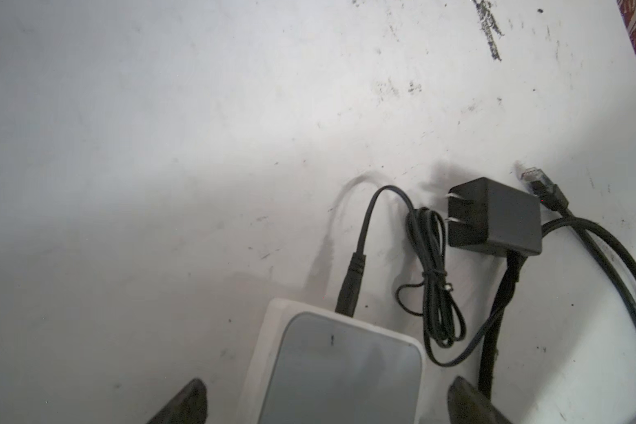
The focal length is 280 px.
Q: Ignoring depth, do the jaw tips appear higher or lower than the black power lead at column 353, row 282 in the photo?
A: Lower.
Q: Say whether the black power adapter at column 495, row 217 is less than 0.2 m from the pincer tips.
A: Yep.
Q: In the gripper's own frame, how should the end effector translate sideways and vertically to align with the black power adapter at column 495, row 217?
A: Right 0.092 m; up 0.029 m.
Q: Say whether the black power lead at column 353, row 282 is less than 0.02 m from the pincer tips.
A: Nope.
